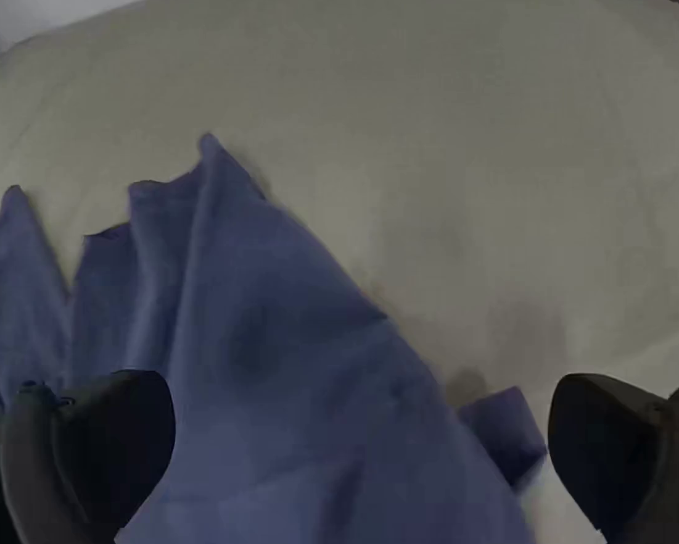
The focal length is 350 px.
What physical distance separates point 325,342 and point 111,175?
21.9 cm

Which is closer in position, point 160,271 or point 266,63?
point 160,271

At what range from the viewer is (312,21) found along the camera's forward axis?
342 mm

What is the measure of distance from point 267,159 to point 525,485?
24.8 cm

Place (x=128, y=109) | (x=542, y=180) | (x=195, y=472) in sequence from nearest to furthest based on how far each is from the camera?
(x=195, y=472), (x=542, y=180), (x=128, y=109)

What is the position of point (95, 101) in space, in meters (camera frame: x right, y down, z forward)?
(-0.297, -0.184, 0.318)

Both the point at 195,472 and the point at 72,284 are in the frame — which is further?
the point at 72,284

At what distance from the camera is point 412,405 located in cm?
17.0

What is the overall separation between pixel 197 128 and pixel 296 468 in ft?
0.83

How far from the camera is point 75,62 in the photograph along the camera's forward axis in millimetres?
419

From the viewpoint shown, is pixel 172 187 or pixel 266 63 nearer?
pixel 172 187

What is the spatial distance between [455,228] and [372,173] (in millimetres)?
64

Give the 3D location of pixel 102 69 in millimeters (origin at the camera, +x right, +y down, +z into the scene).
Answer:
(-348, -266, 369)

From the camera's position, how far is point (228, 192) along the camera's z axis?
205 mm

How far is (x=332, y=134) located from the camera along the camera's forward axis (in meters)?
0.23

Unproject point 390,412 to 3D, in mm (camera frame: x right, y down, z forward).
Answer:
(24, 72, 171)

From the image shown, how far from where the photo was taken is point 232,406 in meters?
0.19

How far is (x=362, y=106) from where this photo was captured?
0.25 meters

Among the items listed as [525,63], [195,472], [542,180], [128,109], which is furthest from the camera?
[128,109]

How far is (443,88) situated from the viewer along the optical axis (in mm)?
247

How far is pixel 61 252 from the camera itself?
0.21m

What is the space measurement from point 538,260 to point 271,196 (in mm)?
163

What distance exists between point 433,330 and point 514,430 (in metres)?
0.07
